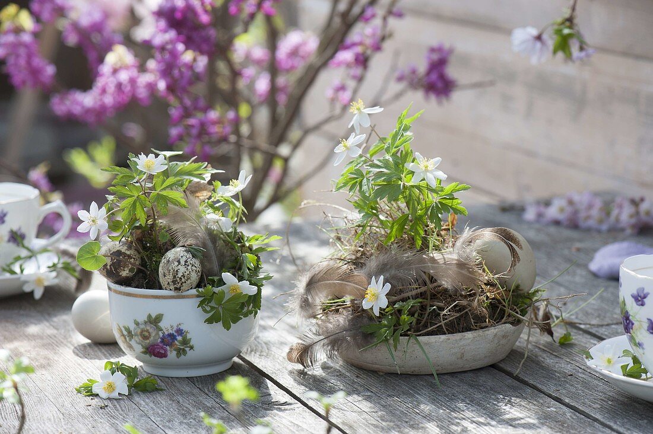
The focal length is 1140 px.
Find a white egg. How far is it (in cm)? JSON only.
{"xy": [504, 257], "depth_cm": 89.9}
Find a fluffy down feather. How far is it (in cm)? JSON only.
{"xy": [196, 234], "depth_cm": 85.9}
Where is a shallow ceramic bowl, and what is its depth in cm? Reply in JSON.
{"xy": [440, 351], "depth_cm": 86.6}
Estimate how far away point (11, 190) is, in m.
1.071
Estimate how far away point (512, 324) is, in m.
0.896
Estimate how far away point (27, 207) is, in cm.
103.8
